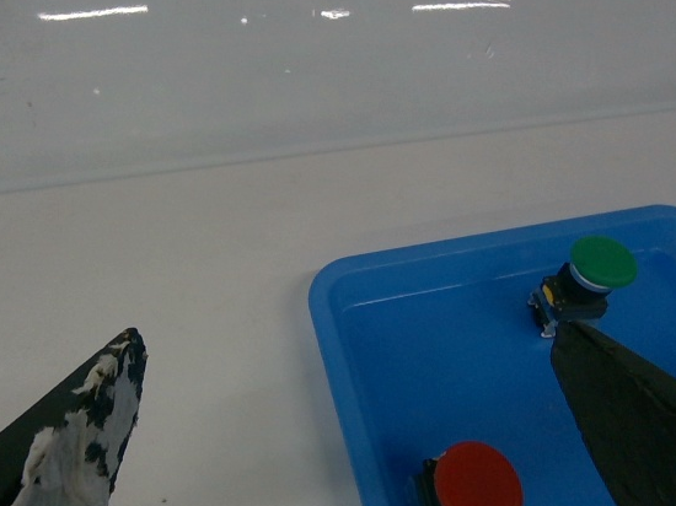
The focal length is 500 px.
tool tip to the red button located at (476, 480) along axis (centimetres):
5.5
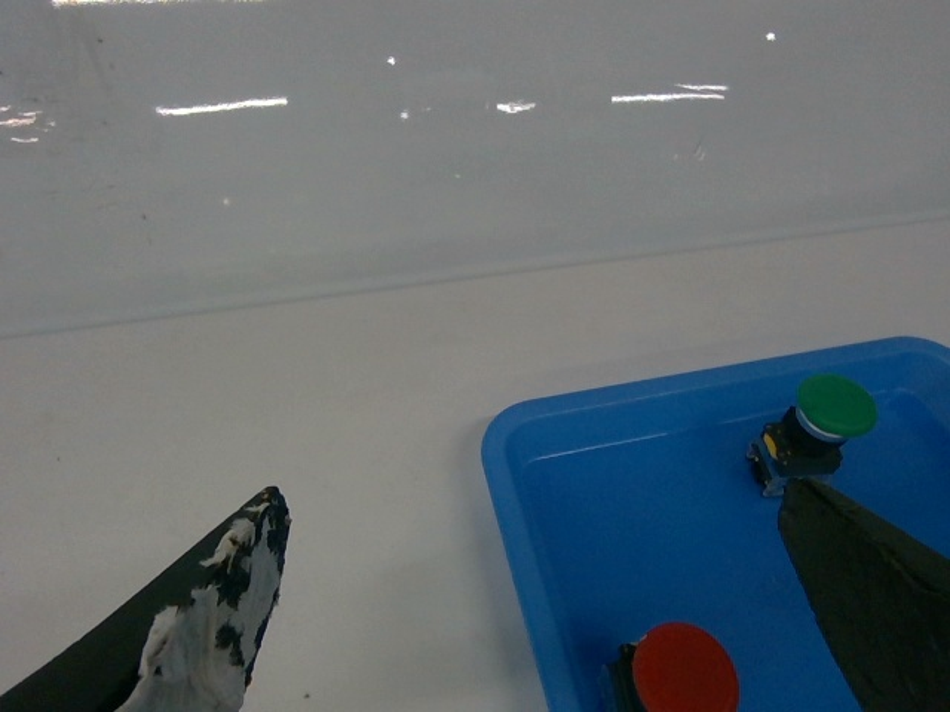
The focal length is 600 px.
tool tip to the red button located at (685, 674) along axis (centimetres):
5.4
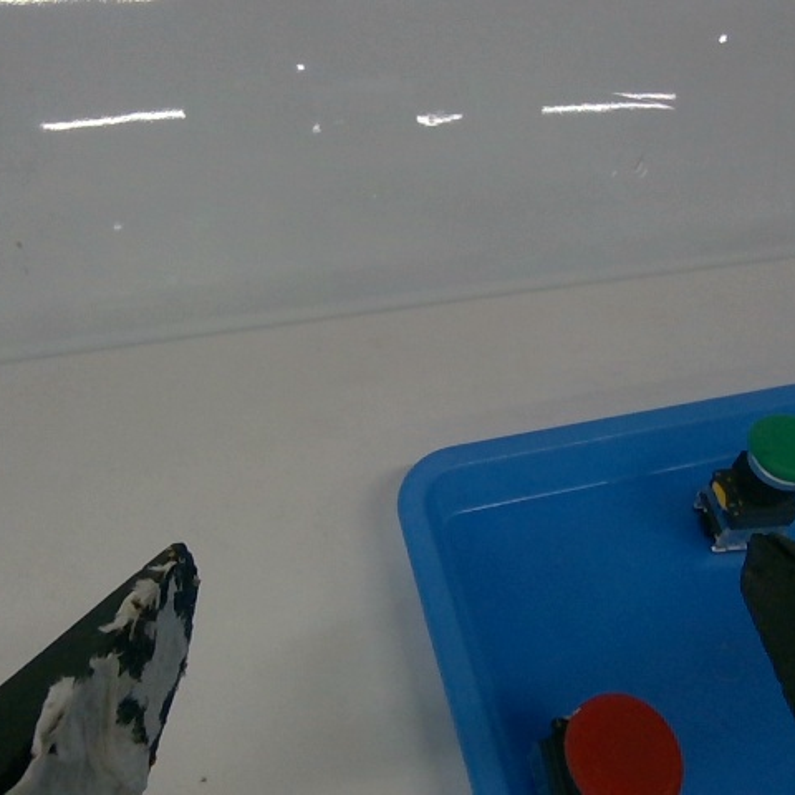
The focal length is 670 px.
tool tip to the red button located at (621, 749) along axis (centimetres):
5.5
